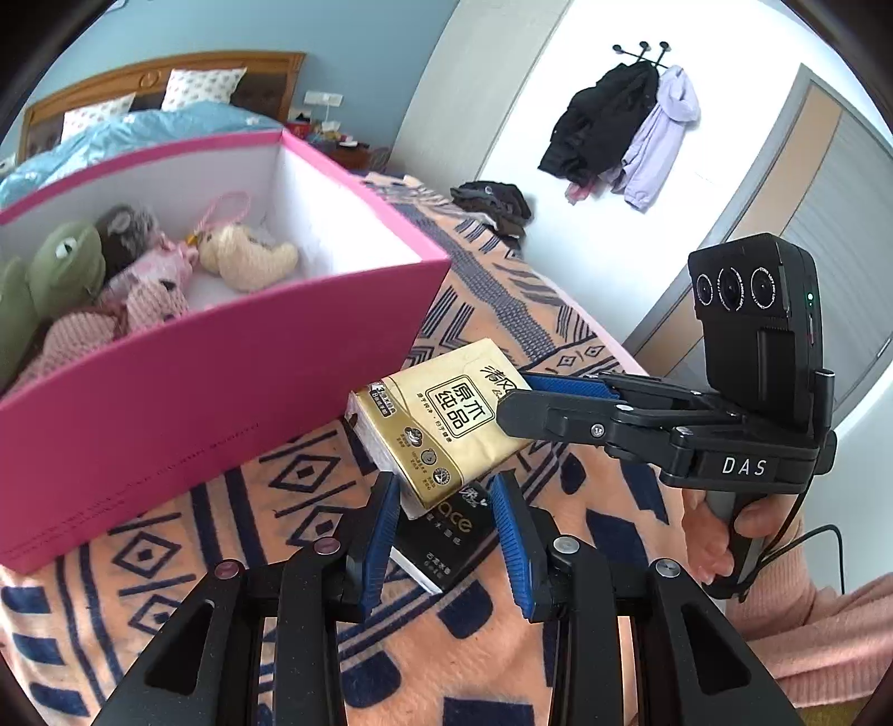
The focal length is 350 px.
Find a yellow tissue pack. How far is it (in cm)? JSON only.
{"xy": [426, 424], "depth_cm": 13.0}
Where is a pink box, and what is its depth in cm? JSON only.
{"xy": [193, 417], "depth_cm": 10.6}
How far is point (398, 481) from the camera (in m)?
0.117
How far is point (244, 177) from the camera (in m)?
0.223
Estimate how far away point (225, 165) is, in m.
0.199
